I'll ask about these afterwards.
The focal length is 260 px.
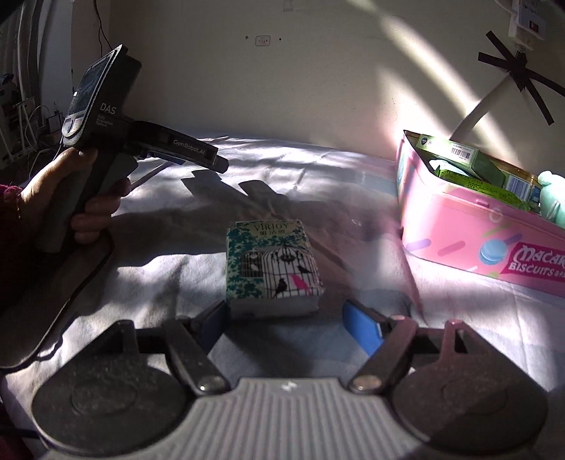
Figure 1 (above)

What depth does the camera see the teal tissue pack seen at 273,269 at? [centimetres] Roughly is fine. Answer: 14 cm
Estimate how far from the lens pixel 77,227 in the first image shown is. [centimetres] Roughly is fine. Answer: 17 cm
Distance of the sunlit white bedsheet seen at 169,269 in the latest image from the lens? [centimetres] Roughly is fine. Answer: 18 cm
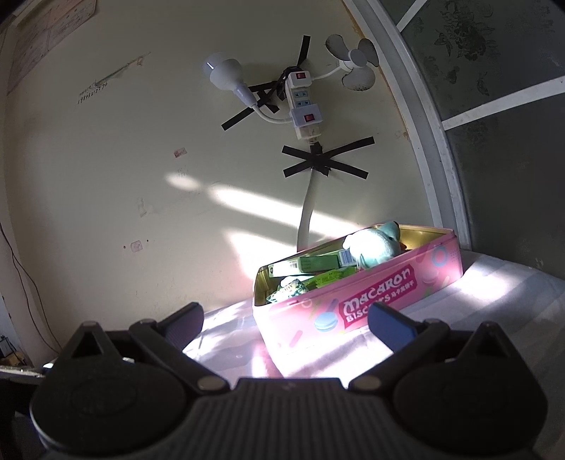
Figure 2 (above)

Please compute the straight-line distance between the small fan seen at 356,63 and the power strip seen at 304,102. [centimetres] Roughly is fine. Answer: 16 cm
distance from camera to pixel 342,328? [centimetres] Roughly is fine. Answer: 31 cm
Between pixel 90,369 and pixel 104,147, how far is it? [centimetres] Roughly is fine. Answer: 73 cm
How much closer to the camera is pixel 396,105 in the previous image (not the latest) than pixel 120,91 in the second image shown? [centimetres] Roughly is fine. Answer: 12 cm
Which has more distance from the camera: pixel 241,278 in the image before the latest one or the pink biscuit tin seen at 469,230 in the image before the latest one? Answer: the pink biscuit tin seen at 469,230 in the image before the latest one
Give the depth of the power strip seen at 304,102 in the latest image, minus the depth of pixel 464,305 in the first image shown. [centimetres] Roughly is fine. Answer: 36 cm
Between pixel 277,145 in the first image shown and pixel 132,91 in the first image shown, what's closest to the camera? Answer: pixel 277,145 in the first image shown
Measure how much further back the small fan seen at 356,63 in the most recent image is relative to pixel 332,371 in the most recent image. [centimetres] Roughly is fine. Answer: 16 cm
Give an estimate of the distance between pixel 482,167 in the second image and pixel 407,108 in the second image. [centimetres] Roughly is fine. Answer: 23 cm
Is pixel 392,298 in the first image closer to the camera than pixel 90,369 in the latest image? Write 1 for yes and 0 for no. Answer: 0
